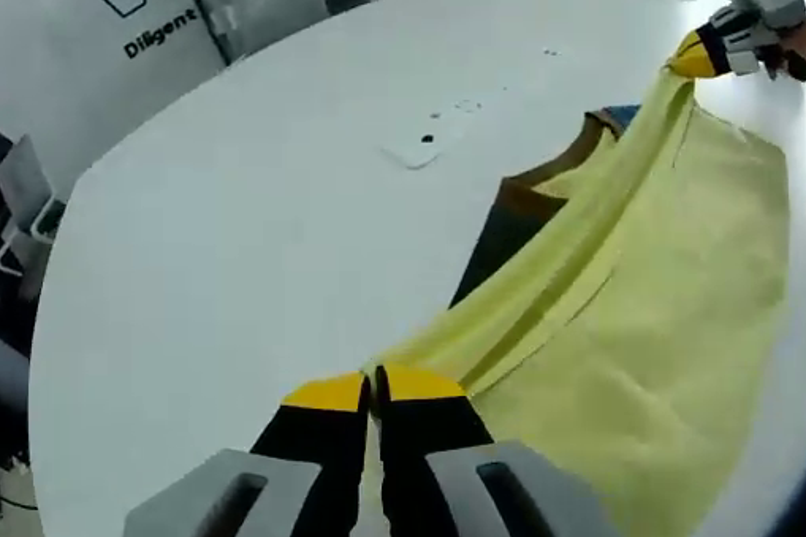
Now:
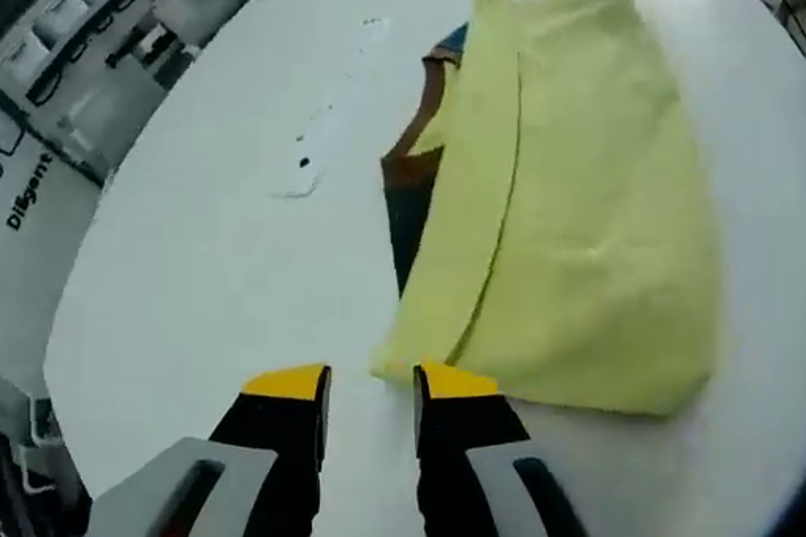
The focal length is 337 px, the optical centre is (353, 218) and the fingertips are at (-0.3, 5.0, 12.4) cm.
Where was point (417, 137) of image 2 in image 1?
[549, 177]
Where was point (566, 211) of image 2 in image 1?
[636, 338]
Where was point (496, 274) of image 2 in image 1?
[543, 349]
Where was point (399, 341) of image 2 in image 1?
[424, 346]
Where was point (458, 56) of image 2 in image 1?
[619, 129]
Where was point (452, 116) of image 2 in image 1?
[588, 177]
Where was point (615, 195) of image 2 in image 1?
[684, 357]
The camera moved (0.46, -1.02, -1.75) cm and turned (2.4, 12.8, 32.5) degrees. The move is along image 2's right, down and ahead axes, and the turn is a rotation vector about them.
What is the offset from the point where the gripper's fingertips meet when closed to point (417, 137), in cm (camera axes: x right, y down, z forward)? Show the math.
In image 1: (549, 177)
Lens distortion: too large to triangulate
Estimated depth ≈ 23.0 cm
Right of the camera ≈ 4.5 cm
Down from the camera ≈ -5.7 cm
Offset = (right, down, depth) - fingertips = (4.5, -5.7, 23.0) - (-0.3, 5.0, 12.4) = (4.8, -10.7, 10.6) cm
Would the fingertips close on that exact spot? no
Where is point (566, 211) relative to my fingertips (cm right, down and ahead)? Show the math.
In image 1: (636, 338)
Lens distortion: too large to triangulate
Estimated depth ≈ 15.3 cm
Right of the camera ≈ 11.3 cm
Down from the camera ≈ -0.3 cm
Offset = (right, down, depth) - fingertips = (11.3, -0.3, 15.3) - (-0.3, 5.0, 12.4) = (11.6, -5.3, 2.9) cm
Would the fingertips close on that exact spot? no
